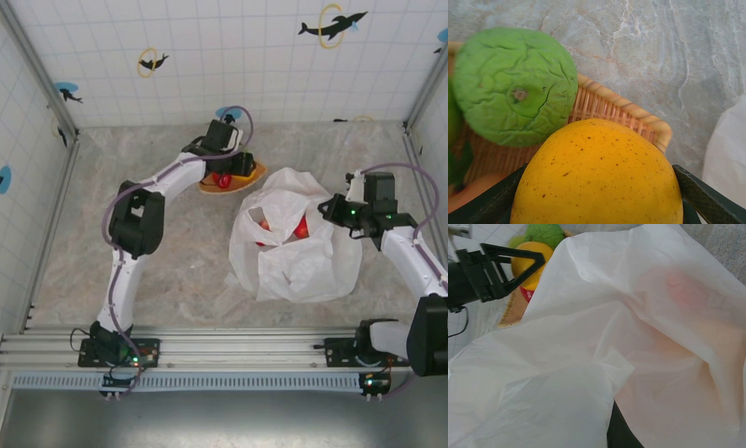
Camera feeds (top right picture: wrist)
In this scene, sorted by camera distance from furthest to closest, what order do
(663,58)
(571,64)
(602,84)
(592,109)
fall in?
(663,58), (602,84), (592,109), (571,64)

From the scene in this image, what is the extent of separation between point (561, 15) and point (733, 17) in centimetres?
26.0

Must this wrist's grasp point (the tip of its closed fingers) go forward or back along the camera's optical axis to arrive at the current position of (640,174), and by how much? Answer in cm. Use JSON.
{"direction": "back", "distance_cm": 2.4}

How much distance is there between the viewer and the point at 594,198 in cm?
6.3

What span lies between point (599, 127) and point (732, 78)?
0.24m

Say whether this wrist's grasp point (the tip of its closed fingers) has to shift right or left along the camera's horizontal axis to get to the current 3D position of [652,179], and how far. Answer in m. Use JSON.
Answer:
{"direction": "right", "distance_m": 0.021}

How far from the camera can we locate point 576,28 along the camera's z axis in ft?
0.62

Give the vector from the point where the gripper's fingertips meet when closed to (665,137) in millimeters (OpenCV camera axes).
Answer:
(52, -14, 44)

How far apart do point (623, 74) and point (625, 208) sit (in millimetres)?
150

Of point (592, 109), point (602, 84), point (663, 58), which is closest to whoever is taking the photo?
point (592, 109)

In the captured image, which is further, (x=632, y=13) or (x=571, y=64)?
(x=632, y=13)

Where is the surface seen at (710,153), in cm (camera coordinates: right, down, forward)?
(12.9, 4.6, 20.4)

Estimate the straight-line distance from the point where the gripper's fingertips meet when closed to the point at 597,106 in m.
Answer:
0.07

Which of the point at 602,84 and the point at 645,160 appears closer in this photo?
the point at 645,160

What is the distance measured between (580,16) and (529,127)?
0.493 feet

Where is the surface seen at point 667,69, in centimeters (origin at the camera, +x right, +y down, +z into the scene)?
(8.2, -5.0, 21.2)

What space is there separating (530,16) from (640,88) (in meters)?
0.13

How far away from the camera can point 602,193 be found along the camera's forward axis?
0.06 meters

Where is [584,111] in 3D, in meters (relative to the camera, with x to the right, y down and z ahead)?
(-0.010, -0.001, 0.149)

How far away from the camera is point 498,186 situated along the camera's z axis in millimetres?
70

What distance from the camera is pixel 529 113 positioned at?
88mm

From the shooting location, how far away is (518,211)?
6.8 centimetres

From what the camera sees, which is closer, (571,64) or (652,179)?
(652,179)

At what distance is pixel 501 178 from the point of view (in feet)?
0.41

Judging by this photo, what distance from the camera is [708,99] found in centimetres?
22.1

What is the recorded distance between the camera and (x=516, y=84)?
0.277 ft

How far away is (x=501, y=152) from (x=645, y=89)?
0.15 metres
